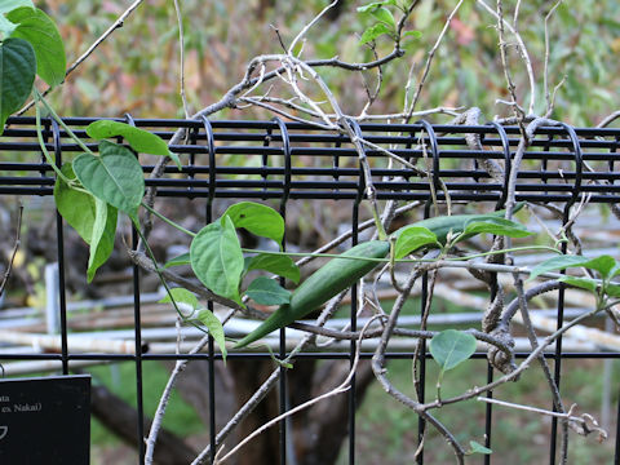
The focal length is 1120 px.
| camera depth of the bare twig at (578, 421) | 75 centimeters |
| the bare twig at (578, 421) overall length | 9 centimeters |
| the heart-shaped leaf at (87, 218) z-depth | 78 centimeters |
